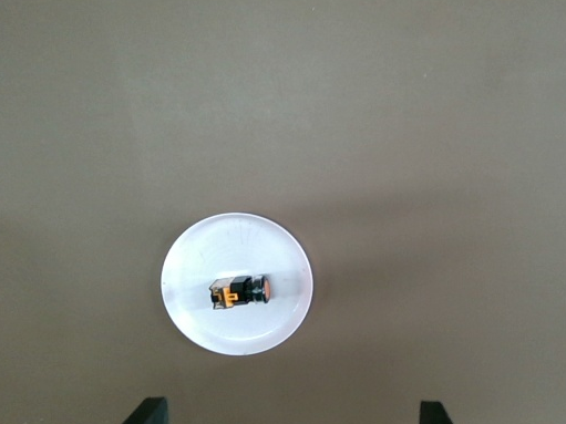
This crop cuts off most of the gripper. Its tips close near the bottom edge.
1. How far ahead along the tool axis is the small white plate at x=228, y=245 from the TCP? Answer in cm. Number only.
37.5
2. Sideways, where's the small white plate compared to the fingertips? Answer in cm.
10.6 to the left
